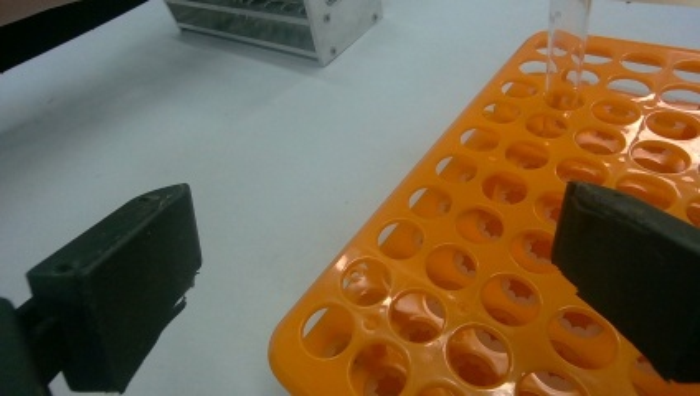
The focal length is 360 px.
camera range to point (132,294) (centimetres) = 6.3
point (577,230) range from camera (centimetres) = 7.7
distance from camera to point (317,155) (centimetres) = 25.6
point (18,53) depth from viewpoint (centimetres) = 49.3
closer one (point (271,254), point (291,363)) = point (291,363)
